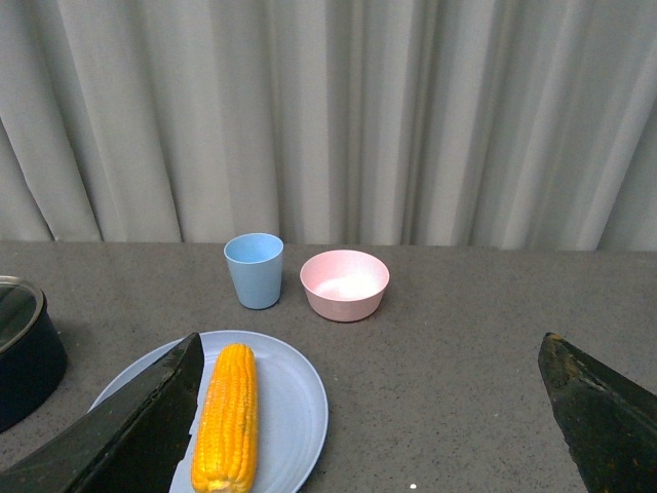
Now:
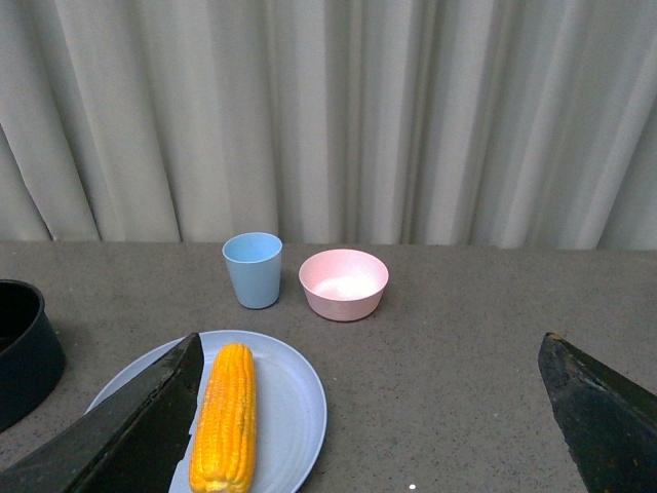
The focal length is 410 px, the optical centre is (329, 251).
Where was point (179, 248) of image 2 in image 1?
[180, 248]
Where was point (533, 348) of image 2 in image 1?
[533, 349]
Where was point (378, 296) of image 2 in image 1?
[379, 296]
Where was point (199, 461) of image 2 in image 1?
[201, 460]
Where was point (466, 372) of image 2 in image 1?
[467, 372]
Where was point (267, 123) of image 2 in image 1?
[268, 124]
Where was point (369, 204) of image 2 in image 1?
[369, 205]
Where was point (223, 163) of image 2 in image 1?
[224, 164]
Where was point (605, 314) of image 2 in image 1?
[605, 315]
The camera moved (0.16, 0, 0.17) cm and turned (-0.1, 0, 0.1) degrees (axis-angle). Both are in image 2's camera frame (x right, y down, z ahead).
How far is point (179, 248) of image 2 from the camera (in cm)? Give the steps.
Match in image 1: (180, 248)
Lens distortion: small
With the camera's turn undone = (180, 248) rotated by (0.1, 0, -0.1) degrees = (180, 248)
Shift in x = 180 - 179 = 1 px, too small to triangulate
Depth by eye ≈ 69.6 cm
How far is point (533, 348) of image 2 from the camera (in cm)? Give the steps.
Match in image 1: (533, 349)
Lens distortion: small
With the camera's turn undone = (533, 349) rotated by (0.1, 0, -0.1) degrees = (533, 348)
Shift in x = 533 - 533 = 0 px, too small to triangulate
Depth by eye ≈ 48.9 cm
